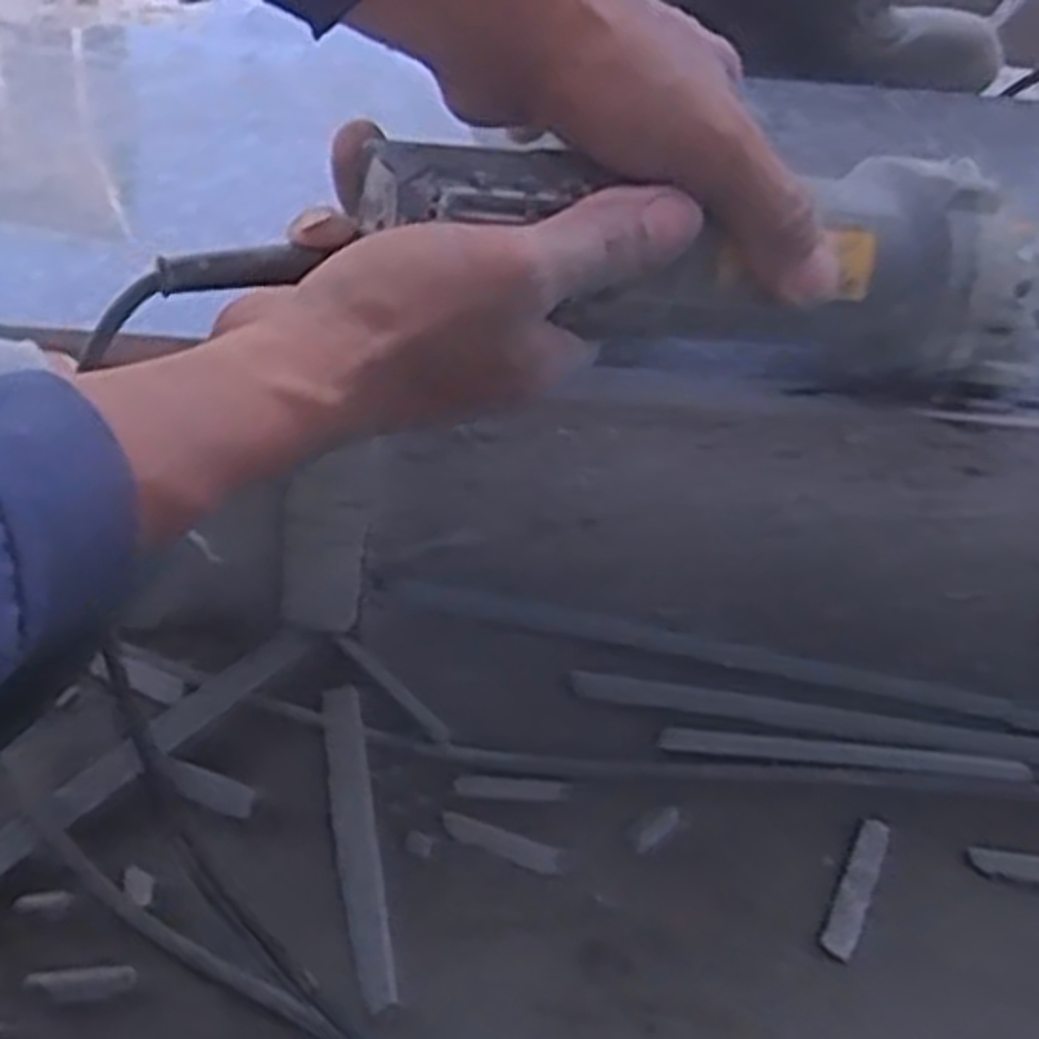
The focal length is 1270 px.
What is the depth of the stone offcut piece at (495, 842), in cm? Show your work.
Opposite edges: (442, 822), (562, 866)
Physical size ≈ 6.3 cm
Size in pixels = sqrt((562 - 442)^2 + (866 - 822)^2) = 128 px
Depth = focal length * physical size / size in pixels = 1270 * 6.3 / 128 = 62.5 cm
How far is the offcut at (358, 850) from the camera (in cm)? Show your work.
Opposite edges: (335, 687), (379, 1012)
Physical size ≈ 15.7 cm
Size in pixels = sqrt((379 - 335)^2 + (1012 - 687)^2) = 328 px
Depth = focal length * physical size / size in pixels = 1270 * 15.7 / 328 = 60.8 cm
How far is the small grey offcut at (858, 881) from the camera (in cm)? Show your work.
Opposite edges: (881, 820), (832, 957)
Physical size ≈ 7.0 cm
Size in pixels = sqrt((881 - 832)^2 + (957 - 820)^2) = 145 px
Depth = focal length * physical size / size in pixels = 1270 * 7.0 / 145 = 61.3 cm
